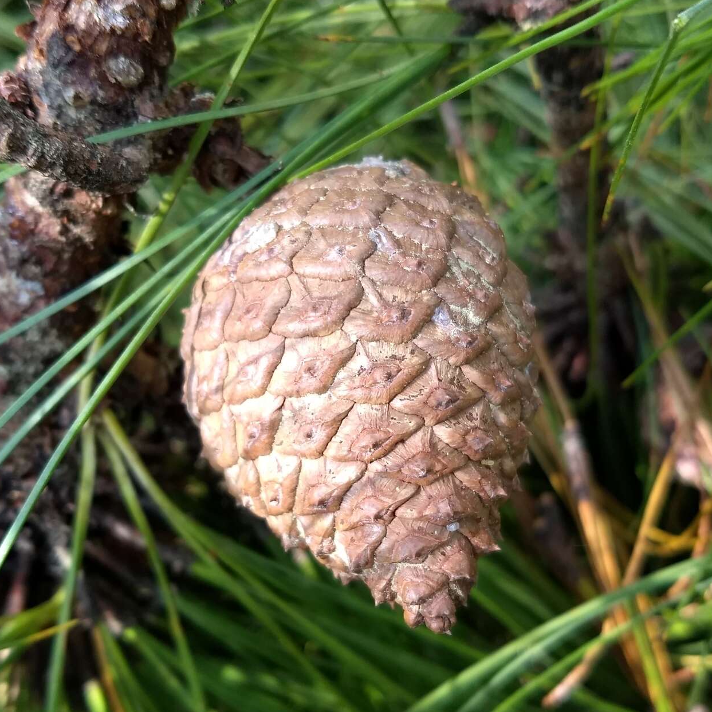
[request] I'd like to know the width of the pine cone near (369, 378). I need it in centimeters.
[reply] 6.0 cm
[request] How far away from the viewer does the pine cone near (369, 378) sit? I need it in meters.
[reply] 0.202 m
